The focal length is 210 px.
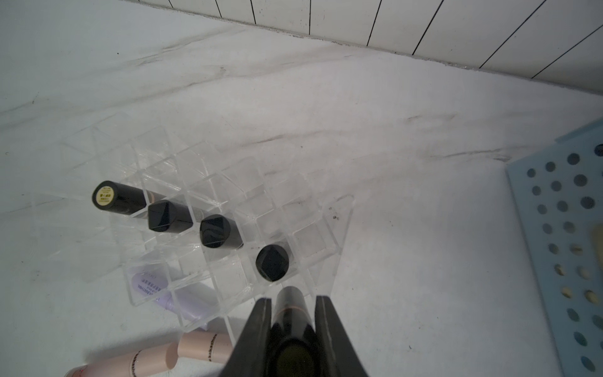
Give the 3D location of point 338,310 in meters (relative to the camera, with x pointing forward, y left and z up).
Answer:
(0.189, -0.041, -0.102)

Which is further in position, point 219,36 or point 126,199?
point 219,36

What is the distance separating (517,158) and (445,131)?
0.233ft

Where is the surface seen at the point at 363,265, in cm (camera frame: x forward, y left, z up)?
(19.7, -6.6, -6.7)

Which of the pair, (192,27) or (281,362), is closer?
(281,362)

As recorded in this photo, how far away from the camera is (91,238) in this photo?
0.22 metres

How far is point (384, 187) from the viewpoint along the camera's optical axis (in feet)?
0.69

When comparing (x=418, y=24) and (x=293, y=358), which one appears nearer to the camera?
(x=293, y=358)

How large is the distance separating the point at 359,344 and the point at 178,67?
34.2cm

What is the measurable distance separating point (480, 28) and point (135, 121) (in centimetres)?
39.0

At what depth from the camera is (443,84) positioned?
234 millimetres

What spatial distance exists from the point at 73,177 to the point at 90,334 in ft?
0.51

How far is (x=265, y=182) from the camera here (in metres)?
0.22

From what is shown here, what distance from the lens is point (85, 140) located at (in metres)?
0.25

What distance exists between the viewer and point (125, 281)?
0.21m

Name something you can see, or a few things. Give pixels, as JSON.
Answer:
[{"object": "clear organizer", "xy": [202, 182]}, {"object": "light blue basket", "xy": [561, 228]}]

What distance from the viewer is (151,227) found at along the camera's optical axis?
0.14 m

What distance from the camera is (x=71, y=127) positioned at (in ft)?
0.82
